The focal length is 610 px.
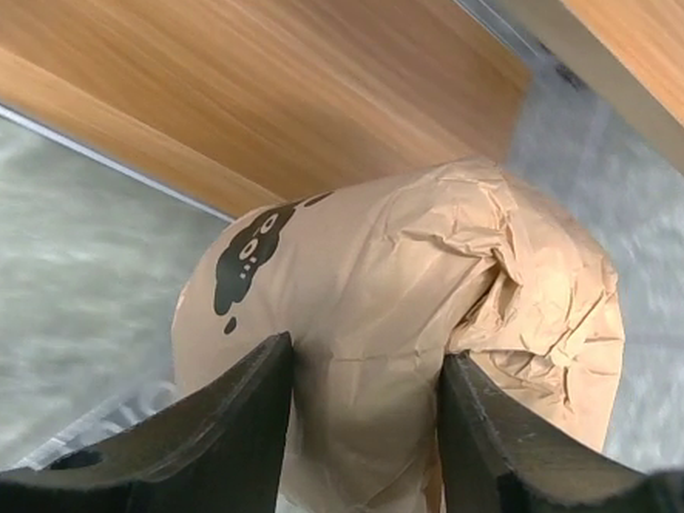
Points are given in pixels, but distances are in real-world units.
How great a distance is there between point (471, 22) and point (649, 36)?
1.071 ft

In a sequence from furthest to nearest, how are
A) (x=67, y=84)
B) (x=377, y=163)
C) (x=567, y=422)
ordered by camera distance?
(x=377, y=163) > (x=67, y=84) > (x=567, y=422)

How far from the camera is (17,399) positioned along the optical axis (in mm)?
272

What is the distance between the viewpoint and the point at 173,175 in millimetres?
297

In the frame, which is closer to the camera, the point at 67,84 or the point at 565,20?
the point at 565,20

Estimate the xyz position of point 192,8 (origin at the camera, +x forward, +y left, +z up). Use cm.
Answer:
(30.1, 7.2, 11.9)

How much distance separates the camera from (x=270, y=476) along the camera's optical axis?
0.393 feet

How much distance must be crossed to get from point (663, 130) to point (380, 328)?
2.58 inches

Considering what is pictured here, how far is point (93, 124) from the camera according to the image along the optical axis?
0.912 ft

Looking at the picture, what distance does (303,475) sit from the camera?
146 mm

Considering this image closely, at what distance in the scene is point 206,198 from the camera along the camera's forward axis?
0.306 metres

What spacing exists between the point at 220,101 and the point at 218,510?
0.254 m

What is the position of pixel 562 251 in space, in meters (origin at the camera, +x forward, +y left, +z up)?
(0.144, -0.054, 0.001)

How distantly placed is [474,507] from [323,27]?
305 mm

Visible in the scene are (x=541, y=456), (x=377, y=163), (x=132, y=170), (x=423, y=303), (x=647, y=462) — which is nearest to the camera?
(x=541, y=456)

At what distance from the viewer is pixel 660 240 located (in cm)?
52.9

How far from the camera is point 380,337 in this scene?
0.126 meters

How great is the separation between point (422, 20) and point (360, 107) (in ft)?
0.248

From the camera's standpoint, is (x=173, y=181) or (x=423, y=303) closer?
(x=423, y=303)

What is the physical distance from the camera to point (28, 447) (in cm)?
27.4

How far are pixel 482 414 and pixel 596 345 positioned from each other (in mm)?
72

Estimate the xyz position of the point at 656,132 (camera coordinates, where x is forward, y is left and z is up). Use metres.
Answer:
(0.105, -0.056, 0.022)
